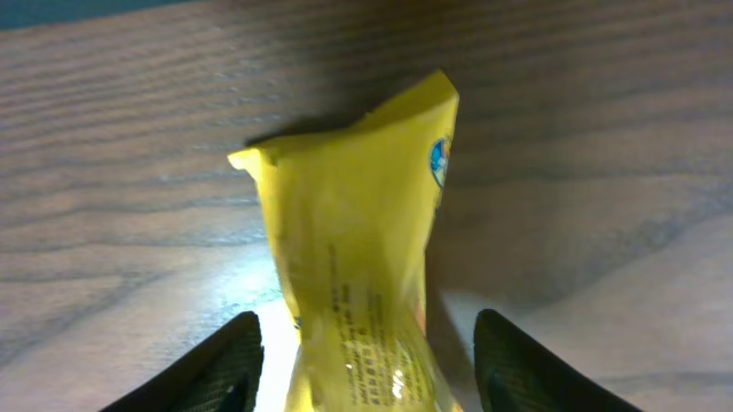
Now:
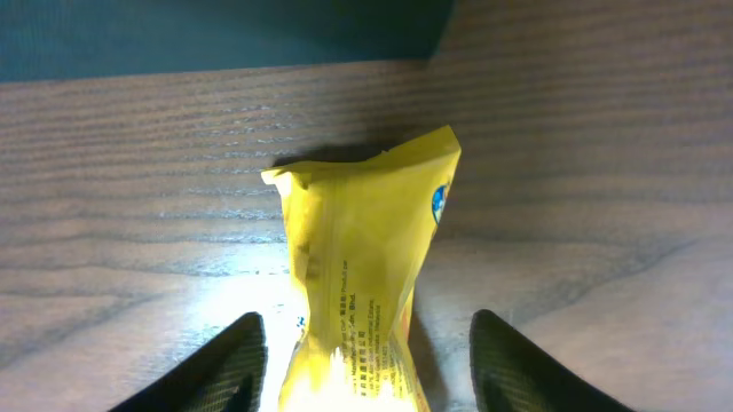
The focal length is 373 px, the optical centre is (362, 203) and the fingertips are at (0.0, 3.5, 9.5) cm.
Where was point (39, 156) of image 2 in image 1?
[20, 121]
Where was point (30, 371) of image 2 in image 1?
[34, 366]
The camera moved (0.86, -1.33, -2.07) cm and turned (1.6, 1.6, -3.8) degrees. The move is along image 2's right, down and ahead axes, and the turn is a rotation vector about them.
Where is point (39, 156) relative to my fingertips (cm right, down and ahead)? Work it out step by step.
Same point in image 1: (20, 121)
Lens distortion: small
Corrected for the turn = (20, 121) rotated by (-1.6, -1.6, 3.8) degrees = (9, 107)
Parallax in y = 107 - 156 = -49 px
Pixels from centre = 107 - 203 = -96 px
Depth = (focal length * move down - pixels from centre * move ahead) / parallax = (373 * (-1.33) - (-96) * (-2.07)) / (-49) = (-496.09 - 198.72) / (-49) = -694.81 / (-49) = 14.2 cm
Right of the camera ~ -12.5 cm
Down from the camera ~ -1.8 cm
From the fingertips = (right, down, depth) - fingertips = (-12.5, -1.8, 14.2) - (0.0, 3.5, 9.5) = (-12.5, -5.3, 4.7) cm
Between the fingers? no
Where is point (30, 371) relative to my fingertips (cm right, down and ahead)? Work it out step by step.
Same point in image 1: (34, 366)
Lens distortion: small
Corrected for the turn = (34, 366) rotated by (-1.6, -1.6, 3.8) degrees = (0, 360)
Parallax in x = 0 - 30 = -30 px
Pixels from centre = 0 - 362 = -362 px
Depth = (focal length * move right - pixels from centre * move ahead) / parallax = (373 * 0.86 - (-362) * (-2.07)) / (-30) = (320.78 - 749.34) / (-30) = -428.56 / (-30) = 14.3 cm
Right of the camera ~ -12.9 cm
Down from the camera ~ 6.5 cm
From the fingertips = (right, down, depth) - fingertips = (-12.9, 6.5, 14.3) - (0.0, 3.5, 9.5) = (-12.9, 3.0, 4.8) cm
Between the fingers? no
